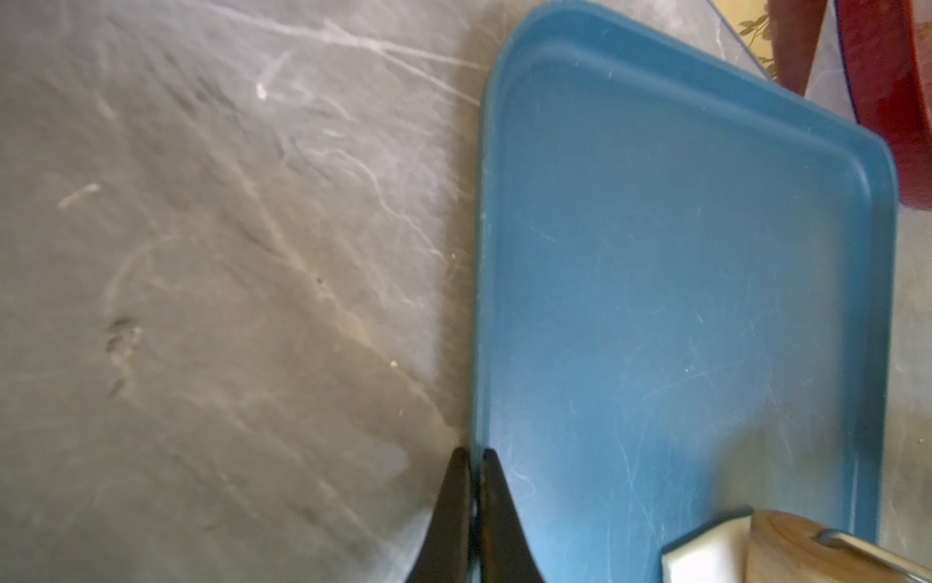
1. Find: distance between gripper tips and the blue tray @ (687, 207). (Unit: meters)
~0.123 m
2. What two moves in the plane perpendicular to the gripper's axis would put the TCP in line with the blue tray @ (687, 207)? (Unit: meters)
right 0.088 m and up 0.054 m
